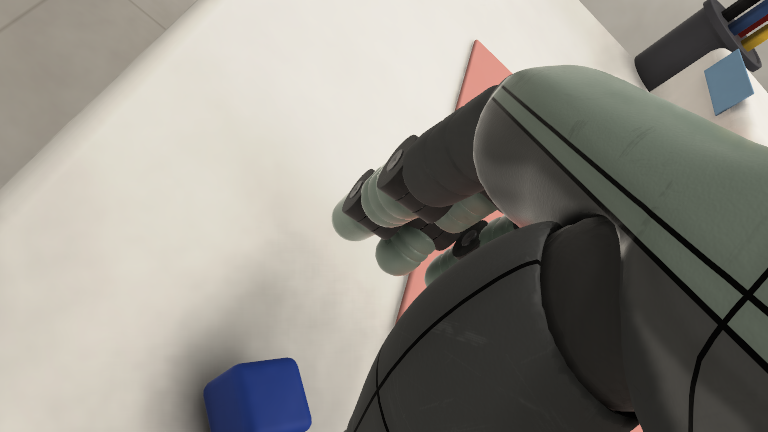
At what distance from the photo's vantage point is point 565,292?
3.55 inches

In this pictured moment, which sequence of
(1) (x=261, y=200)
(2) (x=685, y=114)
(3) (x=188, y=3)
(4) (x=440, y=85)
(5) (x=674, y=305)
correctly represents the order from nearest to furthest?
(5) (x=674, y=305) < (2) (x=685, y=114) < (1) (x=261, y=200) < (4) (x=440, y=85) < (3) (x=188, y=3)

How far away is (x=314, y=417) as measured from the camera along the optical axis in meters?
0.252

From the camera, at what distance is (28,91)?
1113mm

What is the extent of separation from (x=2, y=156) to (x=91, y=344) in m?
0.969

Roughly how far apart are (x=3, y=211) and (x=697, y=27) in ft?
2.328

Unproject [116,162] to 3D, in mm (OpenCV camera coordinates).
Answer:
(-101, -20, 249)

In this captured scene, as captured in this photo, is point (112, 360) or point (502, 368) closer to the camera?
point (502, 368)

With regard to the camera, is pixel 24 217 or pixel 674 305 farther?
pixel 24 217

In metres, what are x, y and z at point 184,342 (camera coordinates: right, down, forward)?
(-0.070, 0.044, 0.232)

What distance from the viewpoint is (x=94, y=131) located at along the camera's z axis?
0.819 feet

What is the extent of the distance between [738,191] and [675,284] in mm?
14

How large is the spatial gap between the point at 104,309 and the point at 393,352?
0.483 ft

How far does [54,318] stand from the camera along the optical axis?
0.207 meters

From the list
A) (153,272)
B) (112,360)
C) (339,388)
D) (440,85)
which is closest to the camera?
(112,360)

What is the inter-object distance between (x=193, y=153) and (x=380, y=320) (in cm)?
11.0

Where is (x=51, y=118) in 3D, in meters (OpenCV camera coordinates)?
(-0.562, -0.165, 1.117)

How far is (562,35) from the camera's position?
2.142 feet

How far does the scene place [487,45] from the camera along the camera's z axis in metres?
0.523

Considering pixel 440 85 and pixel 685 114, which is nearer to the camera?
pixel 685 114

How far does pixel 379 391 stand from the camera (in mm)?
106

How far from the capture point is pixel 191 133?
28.0 cm

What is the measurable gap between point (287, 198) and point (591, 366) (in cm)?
22.3
